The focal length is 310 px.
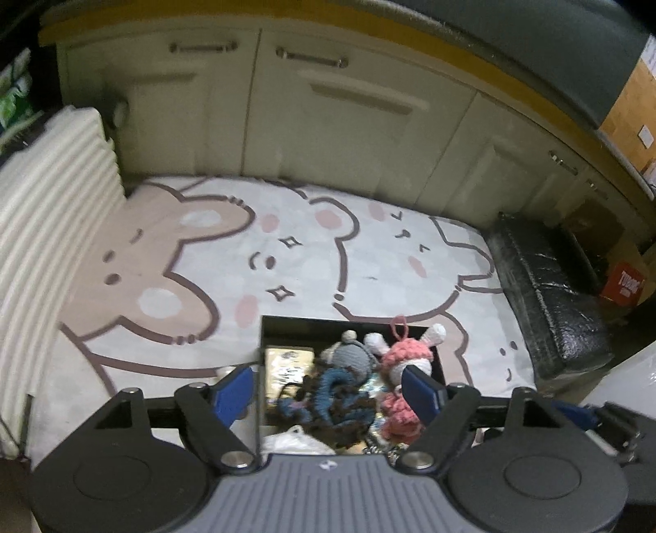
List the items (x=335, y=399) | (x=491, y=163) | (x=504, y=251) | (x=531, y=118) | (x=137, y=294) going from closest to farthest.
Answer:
(x=335, y=399)
(x=137, y=294)
(x=531, y=118)
(x=491, y=163)
(x=504, y=251)

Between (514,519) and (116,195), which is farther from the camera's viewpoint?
(116,195)

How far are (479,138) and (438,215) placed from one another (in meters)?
0.199

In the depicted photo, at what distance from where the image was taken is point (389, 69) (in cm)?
35.4

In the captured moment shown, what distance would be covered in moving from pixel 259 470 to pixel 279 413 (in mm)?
216

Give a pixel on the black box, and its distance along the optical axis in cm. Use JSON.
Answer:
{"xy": [353, 324], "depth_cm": 32.7}

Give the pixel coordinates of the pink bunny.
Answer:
(404, 369)

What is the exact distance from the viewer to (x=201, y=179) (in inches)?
19.35

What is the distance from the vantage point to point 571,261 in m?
0.530

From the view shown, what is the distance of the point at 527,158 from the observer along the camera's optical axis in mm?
465

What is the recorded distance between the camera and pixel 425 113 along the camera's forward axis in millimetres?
418

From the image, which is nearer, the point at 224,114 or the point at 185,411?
the point at 185,411

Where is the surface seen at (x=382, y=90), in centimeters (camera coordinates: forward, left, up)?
(38.7, -8.7, 32.2)

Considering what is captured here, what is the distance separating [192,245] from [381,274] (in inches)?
11.42

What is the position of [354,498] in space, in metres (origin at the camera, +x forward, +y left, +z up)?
(0.050, -0.005, -0.038)

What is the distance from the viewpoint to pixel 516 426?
6.7 cm

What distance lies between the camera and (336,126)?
446 millimetres

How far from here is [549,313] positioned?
436mm

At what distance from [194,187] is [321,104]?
25.8cm
